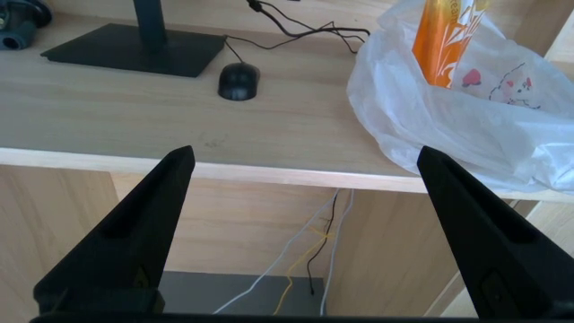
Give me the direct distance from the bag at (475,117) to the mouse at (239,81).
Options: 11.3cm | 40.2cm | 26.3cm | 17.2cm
26.3cm
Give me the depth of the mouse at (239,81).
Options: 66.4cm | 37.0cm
37.0cm
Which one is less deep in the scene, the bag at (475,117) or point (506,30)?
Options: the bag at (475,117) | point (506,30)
the bag at (475,117)
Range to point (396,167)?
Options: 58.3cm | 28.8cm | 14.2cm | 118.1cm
28.8cm
